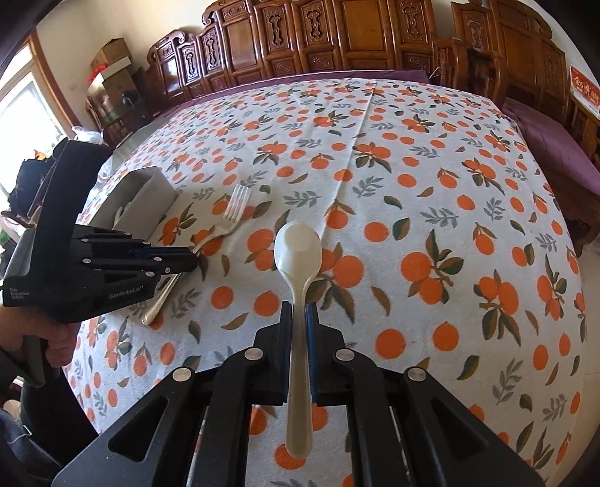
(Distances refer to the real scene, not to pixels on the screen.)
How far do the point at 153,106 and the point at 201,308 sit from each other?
7.160ft

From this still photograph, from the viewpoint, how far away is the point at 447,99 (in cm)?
32.0

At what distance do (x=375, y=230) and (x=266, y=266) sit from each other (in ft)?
0.322

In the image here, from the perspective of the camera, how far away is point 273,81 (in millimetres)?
943

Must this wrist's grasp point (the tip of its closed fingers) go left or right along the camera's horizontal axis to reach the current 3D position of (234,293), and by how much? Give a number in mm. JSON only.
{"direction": "left", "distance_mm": 56}

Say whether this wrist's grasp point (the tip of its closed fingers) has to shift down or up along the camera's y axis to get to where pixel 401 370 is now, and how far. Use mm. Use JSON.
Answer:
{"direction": "down", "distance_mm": 41}

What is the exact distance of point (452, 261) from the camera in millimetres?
157

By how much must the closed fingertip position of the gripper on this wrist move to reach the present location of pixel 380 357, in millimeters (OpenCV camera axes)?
(53, 33, 6)

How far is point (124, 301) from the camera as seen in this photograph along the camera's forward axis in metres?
0.112

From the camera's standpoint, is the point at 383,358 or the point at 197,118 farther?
the point at 197,118

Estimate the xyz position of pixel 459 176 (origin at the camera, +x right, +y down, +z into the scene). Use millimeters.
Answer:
(180, -86, 202)

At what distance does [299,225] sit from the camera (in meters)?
0.153

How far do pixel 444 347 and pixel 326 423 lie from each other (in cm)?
9.4

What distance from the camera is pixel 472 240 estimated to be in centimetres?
16.1

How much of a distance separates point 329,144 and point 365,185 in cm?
9.5

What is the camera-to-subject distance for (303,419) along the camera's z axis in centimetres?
8.3

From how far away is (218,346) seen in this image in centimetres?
16.4

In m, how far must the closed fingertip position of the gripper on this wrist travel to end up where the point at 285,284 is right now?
0.055

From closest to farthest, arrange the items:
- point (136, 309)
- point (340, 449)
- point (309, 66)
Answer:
point (340, 449), point (136, 309), point (309, 66)

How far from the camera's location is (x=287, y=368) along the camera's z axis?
3.03 inches

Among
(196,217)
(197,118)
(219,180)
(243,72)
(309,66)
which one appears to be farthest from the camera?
(243,72)

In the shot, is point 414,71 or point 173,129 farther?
point 414,71

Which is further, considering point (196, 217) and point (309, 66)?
point (309, 66)

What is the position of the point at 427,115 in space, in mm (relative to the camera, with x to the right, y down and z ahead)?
(211, -226, 286)

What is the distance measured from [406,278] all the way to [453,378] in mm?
84

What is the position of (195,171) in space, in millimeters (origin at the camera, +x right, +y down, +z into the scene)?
(-165, -129, 326)
